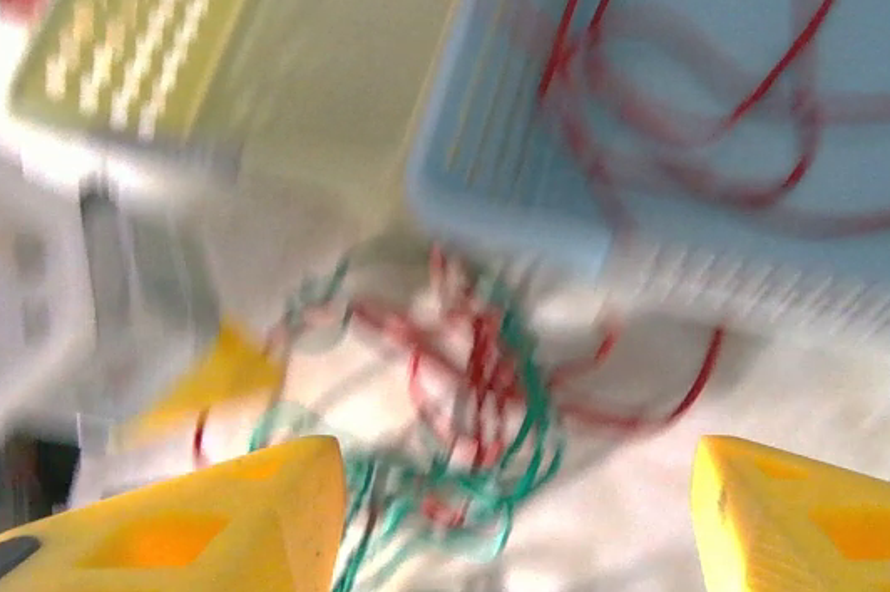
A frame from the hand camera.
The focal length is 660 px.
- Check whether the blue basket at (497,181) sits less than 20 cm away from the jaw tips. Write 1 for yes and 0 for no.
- 1
